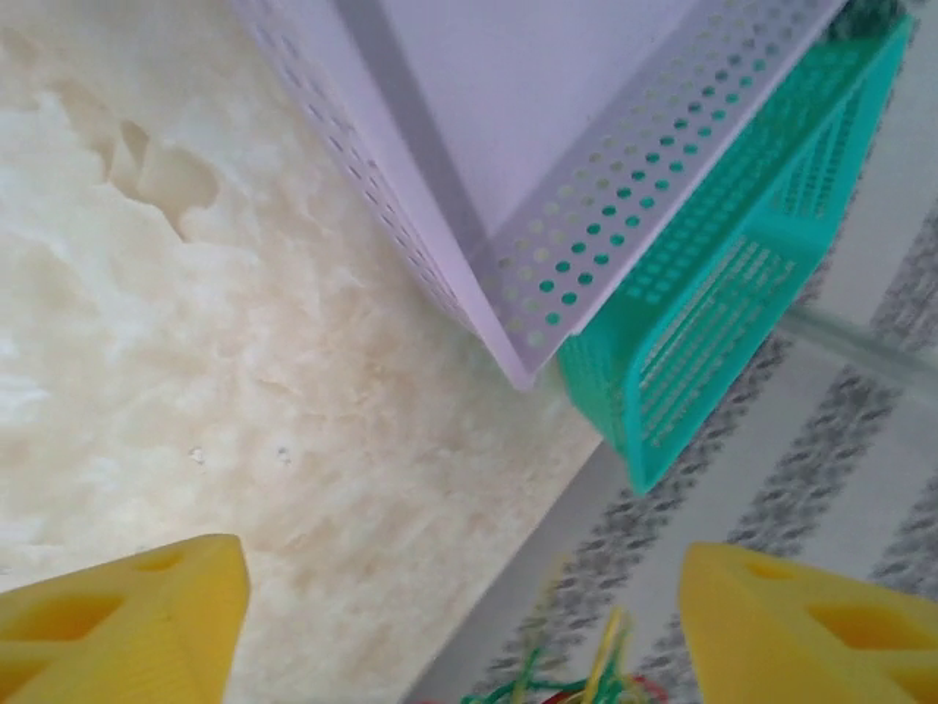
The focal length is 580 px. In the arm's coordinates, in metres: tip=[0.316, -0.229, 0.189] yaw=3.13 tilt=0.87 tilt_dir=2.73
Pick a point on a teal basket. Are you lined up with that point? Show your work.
Teal basket: pixel (767, 189)
Where the gripper would land if lowered vertically: (60, 206)
Error right in the picture ≈ 0.331 m
Error up in the picture ≈ -0.077 m, ignoring height (the point only appears above the landing spot because of the viewpoint)
Picture right, in the arm's axes = (cos(yaw), sin(yaw)) = (cos(3.13), sin(3.13)) = (-1.000, 0.012)
Picture up, in the arm's axes = (-sin(yaw), cos(yaw)) = (-0.012, -1.000)
Move = error right × picture right + error up × picture up = 0.331 × (-1.000, 0.012) + (-0.077) × (-0.012, -1.000) = (-0.330, 0.081) m
Goal = tip + move = (0.316, -0.229) + (-0.330, 0.081) = (-0.014, -0.148) m
Length of the move = √((-0.330)² + 0.081²) = 0.340 m
Lined up (within 0.02 m)? 0.340 ≥ 0.02, so no
